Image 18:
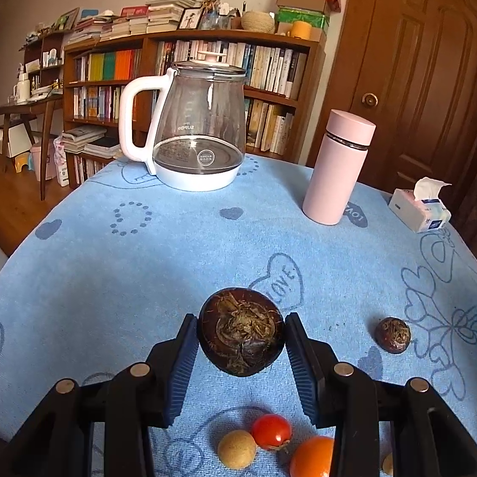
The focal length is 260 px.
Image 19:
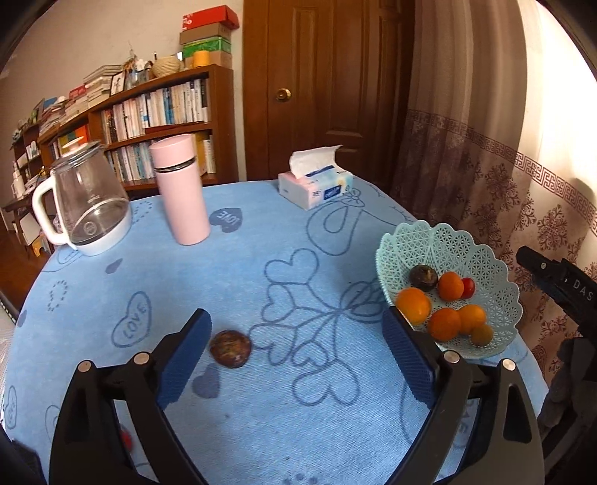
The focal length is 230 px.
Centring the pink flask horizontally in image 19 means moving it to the right.
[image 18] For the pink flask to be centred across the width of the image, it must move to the left.
